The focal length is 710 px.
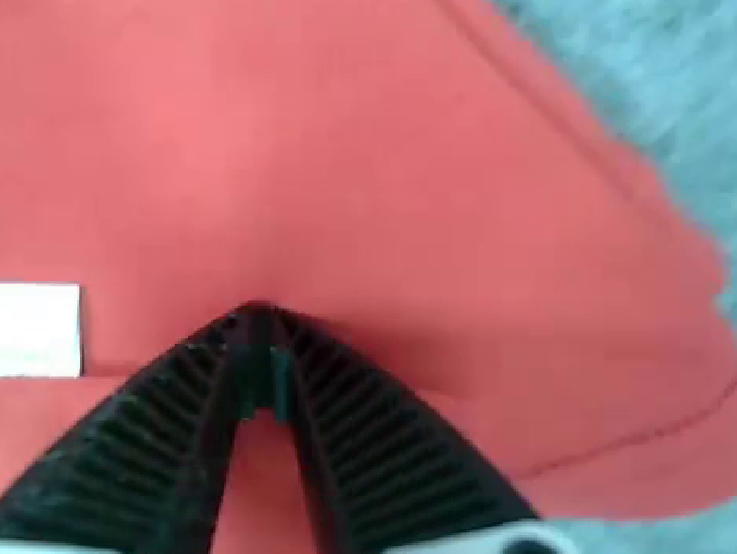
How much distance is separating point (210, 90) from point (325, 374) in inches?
1.97

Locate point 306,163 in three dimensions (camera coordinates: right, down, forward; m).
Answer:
(-0.011, -0.020, 0.122)

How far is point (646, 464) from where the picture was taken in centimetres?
15.3

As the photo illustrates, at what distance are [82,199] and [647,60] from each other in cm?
10.2

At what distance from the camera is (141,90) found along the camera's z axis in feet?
0.38

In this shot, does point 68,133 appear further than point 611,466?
No

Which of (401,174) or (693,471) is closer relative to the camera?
(401,174)

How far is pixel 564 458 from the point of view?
5.95 inches

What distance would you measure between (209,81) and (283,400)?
0.179ft

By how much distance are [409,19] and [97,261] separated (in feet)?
0.23

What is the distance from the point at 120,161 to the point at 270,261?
0.103 feet

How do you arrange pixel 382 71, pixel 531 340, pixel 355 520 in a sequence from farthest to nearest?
pixel 531 340
pixel 382 71
pixel 355 520

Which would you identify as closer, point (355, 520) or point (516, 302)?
point (355, 520)

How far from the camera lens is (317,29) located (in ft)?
0.37

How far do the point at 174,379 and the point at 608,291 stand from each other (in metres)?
0.08

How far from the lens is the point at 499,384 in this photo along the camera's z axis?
142 mm

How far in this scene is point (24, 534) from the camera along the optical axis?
0.264 feet

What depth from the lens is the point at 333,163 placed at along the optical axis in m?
0.12

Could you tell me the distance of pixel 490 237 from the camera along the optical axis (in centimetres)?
12.9

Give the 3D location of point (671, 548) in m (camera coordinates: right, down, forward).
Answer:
(0.072, 0.065, 0.182)

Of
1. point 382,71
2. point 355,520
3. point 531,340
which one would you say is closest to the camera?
point 355,520

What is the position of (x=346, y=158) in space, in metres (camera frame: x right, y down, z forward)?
(-0.004, -0.020, 0.122)

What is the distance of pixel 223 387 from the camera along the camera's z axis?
0.359ft
